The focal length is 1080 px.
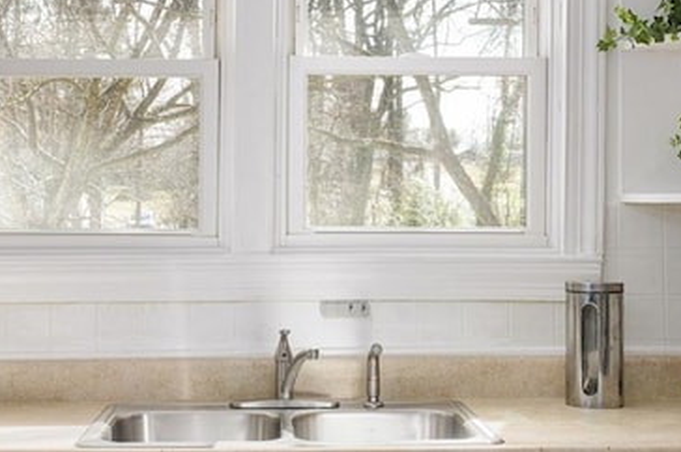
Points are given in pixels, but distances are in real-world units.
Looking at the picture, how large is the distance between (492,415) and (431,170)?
2.30 feet

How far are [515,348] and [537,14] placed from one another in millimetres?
895

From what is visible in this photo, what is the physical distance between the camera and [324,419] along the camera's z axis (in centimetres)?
268

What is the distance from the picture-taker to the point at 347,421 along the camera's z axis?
8.81ft

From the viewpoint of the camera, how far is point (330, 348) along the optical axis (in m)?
2.82

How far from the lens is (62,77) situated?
2.84 metres

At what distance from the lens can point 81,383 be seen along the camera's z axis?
2743mm

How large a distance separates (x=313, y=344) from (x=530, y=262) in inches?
23.6

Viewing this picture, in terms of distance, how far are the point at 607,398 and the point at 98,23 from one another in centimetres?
162

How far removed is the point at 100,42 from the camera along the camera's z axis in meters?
2.86

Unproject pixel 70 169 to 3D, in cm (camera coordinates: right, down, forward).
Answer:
(-72, -15, 285)

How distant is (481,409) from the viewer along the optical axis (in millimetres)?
2670

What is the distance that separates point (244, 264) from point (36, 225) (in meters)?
0.58

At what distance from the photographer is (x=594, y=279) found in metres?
2.87

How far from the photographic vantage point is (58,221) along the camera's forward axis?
2.85m

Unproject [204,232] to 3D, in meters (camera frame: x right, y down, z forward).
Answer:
(-0.36, 0.02, 2.86)

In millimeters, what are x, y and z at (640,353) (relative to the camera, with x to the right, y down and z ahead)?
(778, 333, 2895)

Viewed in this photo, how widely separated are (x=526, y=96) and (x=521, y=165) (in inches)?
7.3
